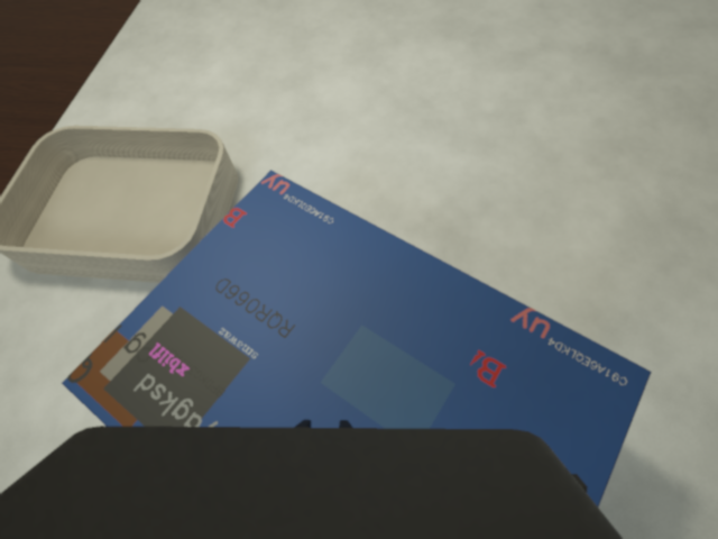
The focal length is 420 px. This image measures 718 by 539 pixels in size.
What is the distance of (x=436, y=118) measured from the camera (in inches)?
16.34

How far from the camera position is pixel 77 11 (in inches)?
87.07

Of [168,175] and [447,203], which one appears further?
[168,175]

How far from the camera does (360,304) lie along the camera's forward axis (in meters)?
0.219

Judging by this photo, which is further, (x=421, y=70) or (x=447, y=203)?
(x=421, y=70)

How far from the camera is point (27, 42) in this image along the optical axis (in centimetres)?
211.1

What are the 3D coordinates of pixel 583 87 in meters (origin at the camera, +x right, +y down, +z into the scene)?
(0.224, -0.181, 0.421)

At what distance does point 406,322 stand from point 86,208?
335mm

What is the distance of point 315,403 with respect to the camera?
0.645 ft

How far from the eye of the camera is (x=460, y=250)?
13.48 inches

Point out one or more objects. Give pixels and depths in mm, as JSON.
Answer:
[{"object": "box", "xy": [352, 341], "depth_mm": 210}, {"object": "tray", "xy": [114, 201], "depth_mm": 389}]

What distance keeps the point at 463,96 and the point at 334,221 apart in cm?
26.3

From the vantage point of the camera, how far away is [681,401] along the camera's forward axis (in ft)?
0.908

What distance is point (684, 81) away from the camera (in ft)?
1.362

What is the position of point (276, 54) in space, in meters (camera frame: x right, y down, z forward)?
(-0.094, -0.244, 0.481)

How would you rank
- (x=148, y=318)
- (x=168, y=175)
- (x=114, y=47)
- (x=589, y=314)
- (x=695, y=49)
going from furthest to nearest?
1. (x=114, y=47)
2. (x=695, y=49)
3. (x=168, y=175)
4. (x=589, y=314)
5. (x=148, y=318)

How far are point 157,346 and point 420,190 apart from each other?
248 mm

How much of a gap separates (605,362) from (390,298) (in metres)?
0.104
